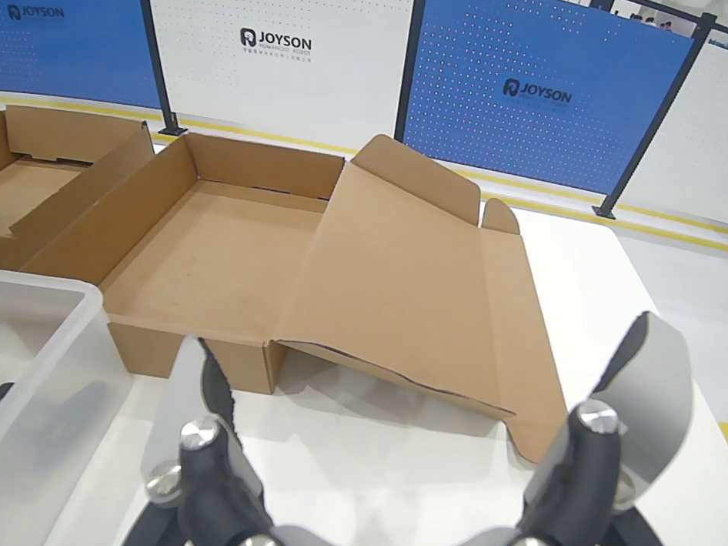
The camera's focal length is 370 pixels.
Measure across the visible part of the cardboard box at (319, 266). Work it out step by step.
Physical size: about 48.1 cm
Edges: (81, 214), (541, 316)
Size in pixels = sqrt((541 - 81)^2 + (316 - 214)^2) = 471 px
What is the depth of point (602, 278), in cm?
49.7
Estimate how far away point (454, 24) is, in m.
1.859
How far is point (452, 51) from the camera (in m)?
1.944
